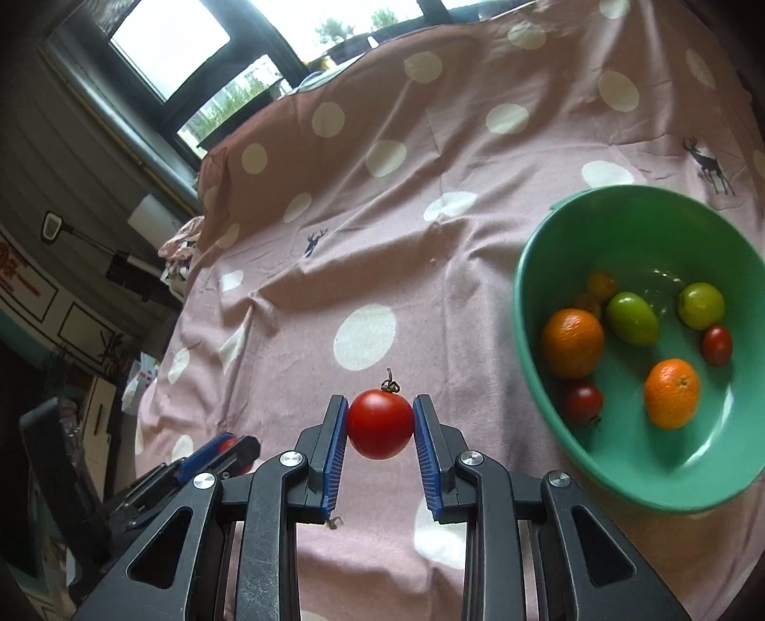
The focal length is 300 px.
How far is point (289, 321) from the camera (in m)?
0.348
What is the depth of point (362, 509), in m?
0.192
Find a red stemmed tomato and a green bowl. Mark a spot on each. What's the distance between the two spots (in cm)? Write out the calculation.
Red stemmed tomato: pixel (380, 422), depth: about 10.9 cm
Green bowl: pixel (535, 333), depth: about 16.0 cm
Offset in the image plane: about 9.8 cm
Depth offset = 16.0 - 10.9 = 5.1 cm
Straight-line distance = sqrt(offset in the image plane^2 + depth offset^2) = sqrt(9.8^2 + 5.1^2) = 11.0 cm
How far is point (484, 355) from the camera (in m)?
0.181
